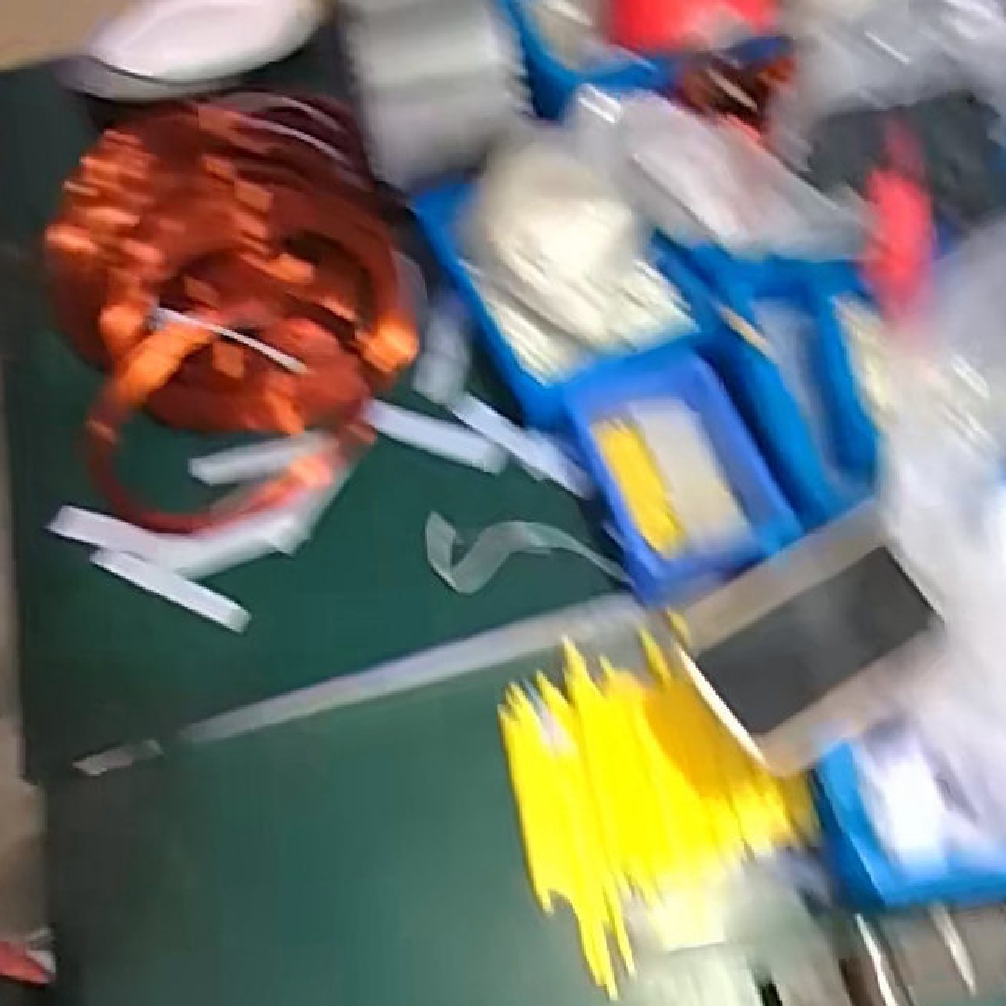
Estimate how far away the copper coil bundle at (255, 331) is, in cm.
77.7
